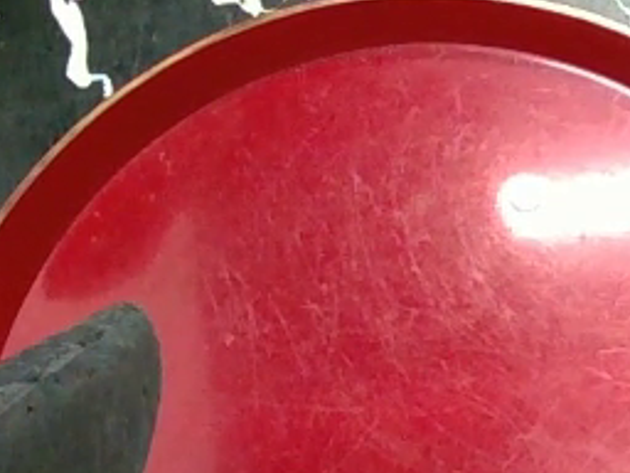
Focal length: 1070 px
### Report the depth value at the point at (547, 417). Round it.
12 inches

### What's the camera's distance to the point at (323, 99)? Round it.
13 inches

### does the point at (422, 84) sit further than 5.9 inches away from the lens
Yes

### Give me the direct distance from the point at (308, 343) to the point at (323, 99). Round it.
3 inches

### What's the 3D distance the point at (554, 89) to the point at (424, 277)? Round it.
3 inches

